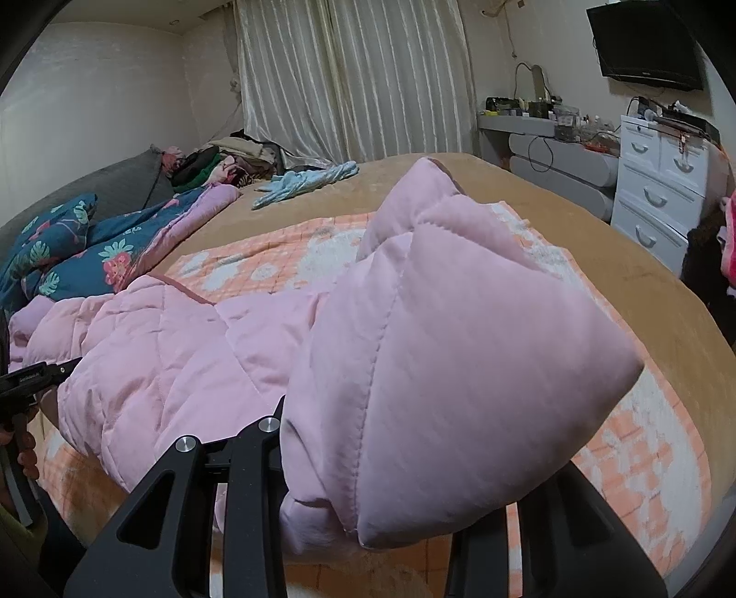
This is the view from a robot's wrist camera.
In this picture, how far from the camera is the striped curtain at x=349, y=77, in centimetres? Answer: 198.9 cm
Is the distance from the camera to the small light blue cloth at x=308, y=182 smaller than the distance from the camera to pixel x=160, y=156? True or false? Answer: true
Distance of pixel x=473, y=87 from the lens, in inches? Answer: 78.4 in
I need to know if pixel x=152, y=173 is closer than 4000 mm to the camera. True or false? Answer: true
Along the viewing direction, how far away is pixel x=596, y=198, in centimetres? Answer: 100.1 cm
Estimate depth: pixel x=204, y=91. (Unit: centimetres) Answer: 198.7 cm
